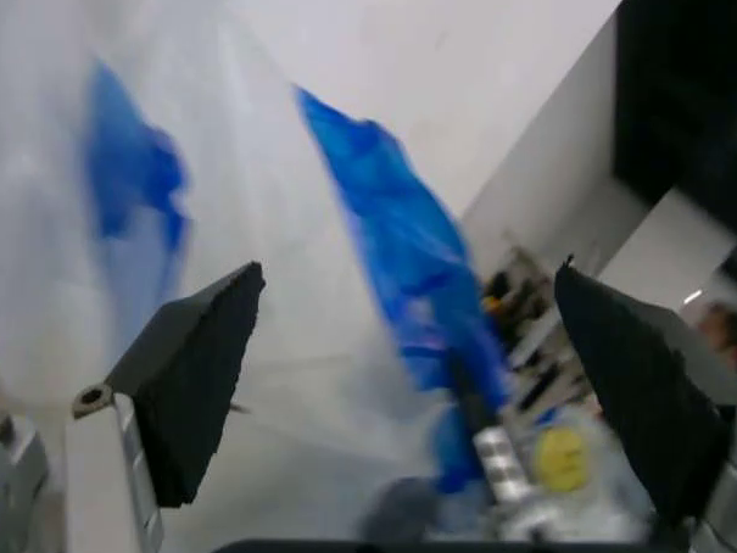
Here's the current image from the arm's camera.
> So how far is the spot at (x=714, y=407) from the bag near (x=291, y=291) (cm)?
Just about 42.5 cm.
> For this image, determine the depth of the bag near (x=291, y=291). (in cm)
46.8 cm or so.
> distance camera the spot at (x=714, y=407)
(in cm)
7.3 cm.
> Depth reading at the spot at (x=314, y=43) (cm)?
Approximately 32.0 cm.
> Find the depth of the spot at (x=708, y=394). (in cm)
7.4 cm.
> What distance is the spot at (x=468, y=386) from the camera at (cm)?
I'd say 21.5 cm.
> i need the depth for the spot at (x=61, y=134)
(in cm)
Around 24.8 cm.
